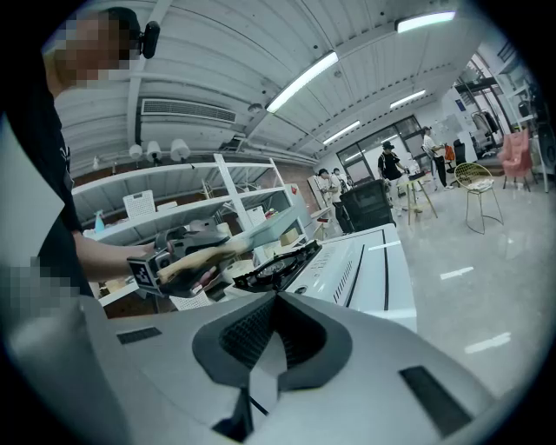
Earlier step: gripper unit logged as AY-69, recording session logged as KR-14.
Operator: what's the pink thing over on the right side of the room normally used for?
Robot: Sitting on
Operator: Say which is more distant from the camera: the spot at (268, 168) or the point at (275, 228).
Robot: The spot at (268, 168).
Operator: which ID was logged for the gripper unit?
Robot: AY-69
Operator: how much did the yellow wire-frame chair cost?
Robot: Can't tell from the photo
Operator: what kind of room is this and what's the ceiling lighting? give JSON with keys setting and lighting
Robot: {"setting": "indoor workshop or office-like space", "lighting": "long tube-style lights"}
